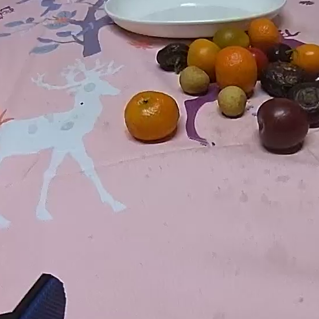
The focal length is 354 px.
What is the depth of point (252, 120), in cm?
29.6
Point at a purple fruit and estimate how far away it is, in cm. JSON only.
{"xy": [283, 125], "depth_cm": 24.8}
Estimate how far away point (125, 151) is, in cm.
26.8
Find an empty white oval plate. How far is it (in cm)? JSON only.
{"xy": [196, 5], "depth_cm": 50.3}
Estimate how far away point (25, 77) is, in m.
0.365
